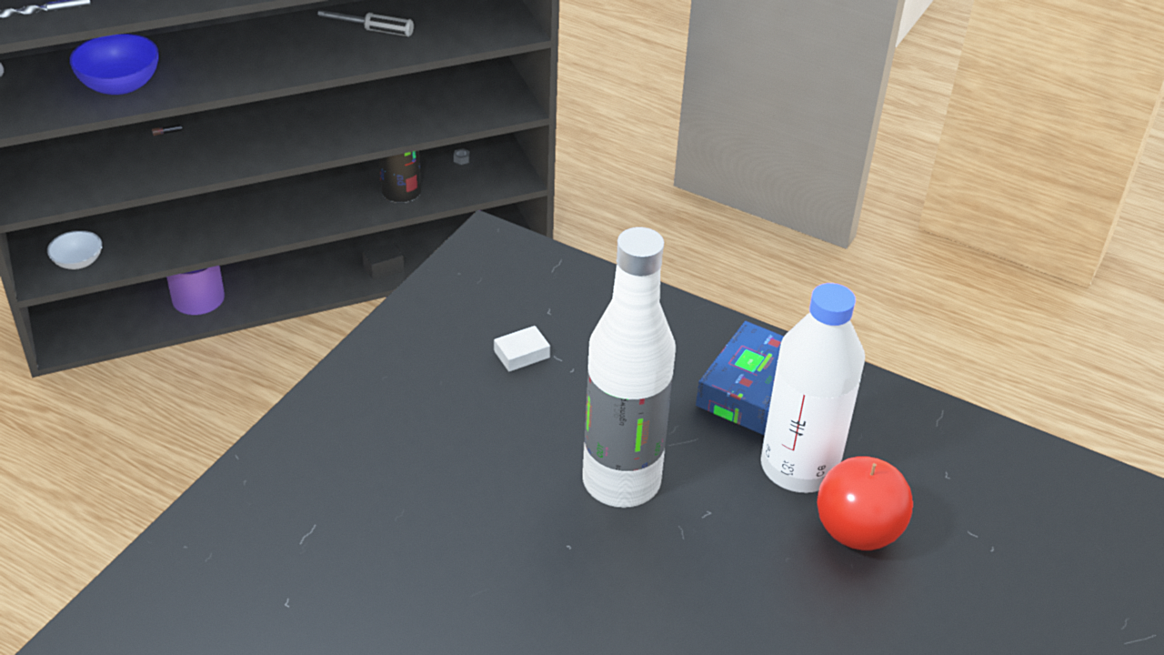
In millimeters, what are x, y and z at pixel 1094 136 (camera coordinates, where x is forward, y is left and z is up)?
(2360, -841, 313)

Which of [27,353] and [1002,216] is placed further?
[1002,216]

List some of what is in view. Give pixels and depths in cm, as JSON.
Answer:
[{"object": "box", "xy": [743, 377], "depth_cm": 114.1}]

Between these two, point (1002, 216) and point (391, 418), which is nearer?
point (391, 418)

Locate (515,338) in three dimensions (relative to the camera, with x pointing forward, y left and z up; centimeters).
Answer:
(118.6, 5.5, -0.9)

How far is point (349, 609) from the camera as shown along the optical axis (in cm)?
99.9

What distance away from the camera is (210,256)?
7.481ft

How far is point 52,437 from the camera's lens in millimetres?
2196

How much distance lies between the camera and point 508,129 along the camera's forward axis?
91.53 inches

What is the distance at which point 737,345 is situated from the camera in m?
1.169

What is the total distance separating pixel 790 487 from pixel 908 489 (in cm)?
9.6

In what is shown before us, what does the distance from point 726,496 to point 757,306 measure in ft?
4.632

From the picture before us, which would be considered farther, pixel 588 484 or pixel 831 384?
pixel 588 484

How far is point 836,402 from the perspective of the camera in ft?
3.375

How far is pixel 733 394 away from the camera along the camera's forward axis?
3.697 ft

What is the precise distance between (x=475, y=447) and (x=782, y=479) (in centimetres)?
23.7

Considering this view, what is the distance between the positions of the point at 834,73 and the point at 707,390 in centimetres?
137.6

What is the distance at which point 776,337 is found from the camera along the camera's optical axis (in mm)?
1177
